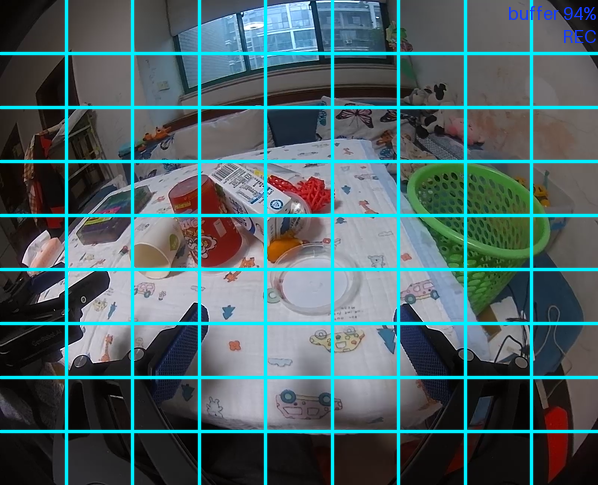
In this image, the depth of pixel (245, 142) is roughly 119.1 centimetres.
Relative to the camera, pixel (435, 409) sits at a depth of 13.4 centimetres.
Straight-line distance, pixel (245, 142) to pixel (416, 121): 102.8 centimetres.
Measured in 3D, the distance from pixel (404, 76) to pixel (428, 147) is 103.5 centimetres.
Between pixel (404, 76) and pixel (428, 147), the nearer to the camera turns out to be pixel (428, 147).
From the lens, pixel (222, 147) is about 118.7 centimetres away.
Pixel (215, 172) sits 26.8 centimetres from the camera.
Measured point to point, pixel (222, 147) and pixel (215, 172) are 107.8 centimetres apart.
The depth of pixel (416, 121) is 113.8 centimetres.
